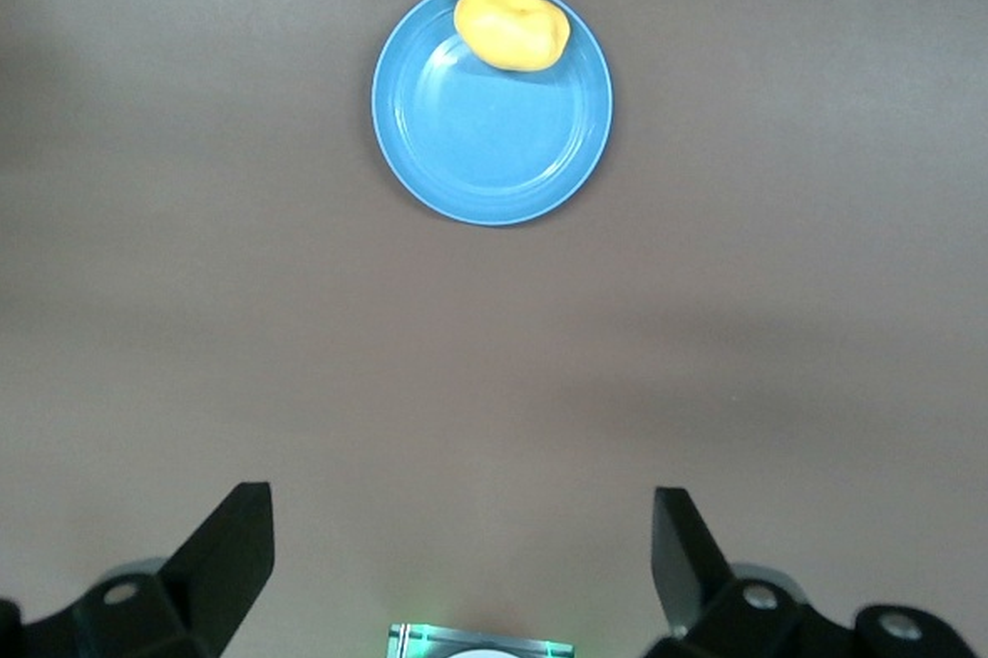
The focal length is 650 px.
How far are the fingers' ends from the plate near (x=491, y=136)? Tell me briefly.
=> roughly 43.1 centimetres
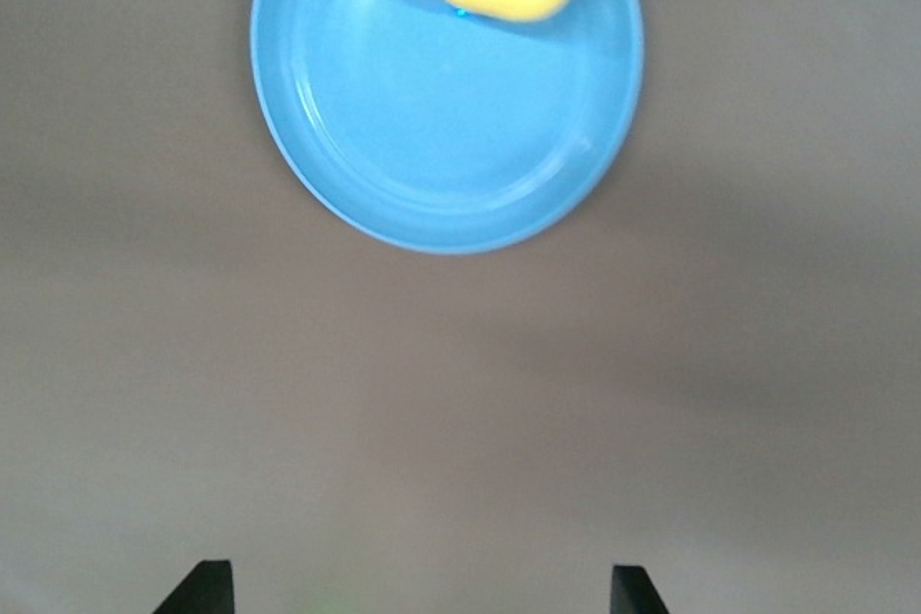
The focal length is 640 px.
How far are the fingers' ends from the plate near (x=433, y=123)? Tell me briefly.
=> roughly 26.6 centimetres
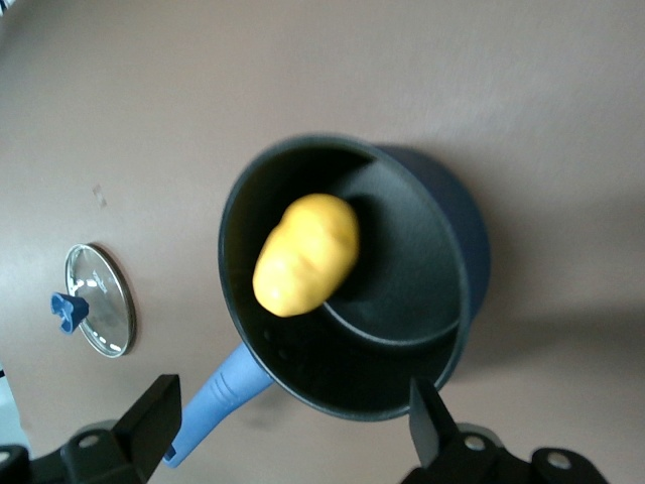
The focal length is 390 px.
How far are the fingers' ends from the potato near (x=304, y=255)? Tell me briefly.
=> roughly 10.7 centimetres
